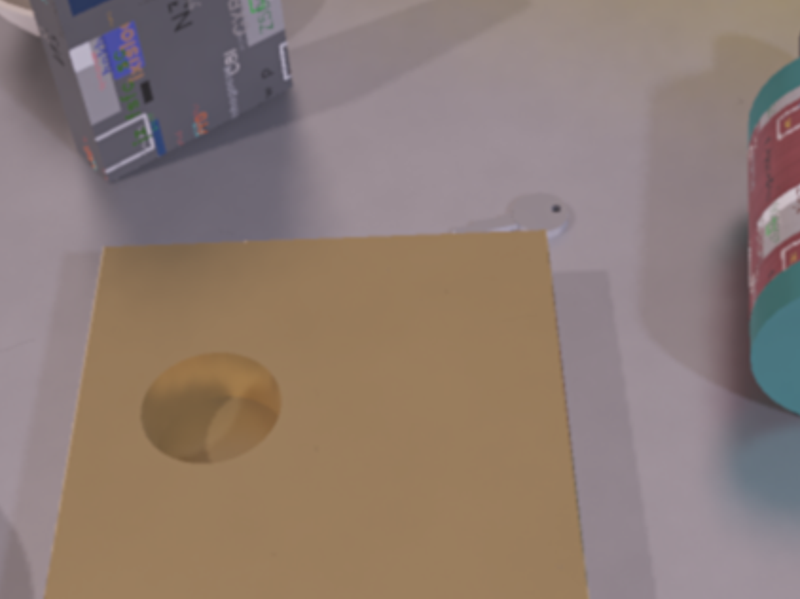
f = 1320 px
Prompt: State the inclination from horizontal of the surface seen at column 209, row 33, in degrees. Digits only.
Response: 90

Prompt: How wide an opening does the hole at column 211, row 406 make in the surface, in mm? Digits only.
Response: 43

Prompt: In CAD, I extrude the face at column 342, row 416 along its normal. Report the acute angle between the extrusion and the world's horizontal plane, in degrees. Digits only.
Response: 90

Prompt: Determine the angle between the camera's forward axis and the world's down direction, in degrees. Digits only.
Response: 42

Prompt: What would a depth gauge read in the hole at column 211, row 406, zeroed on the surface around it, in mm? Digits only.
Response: 23

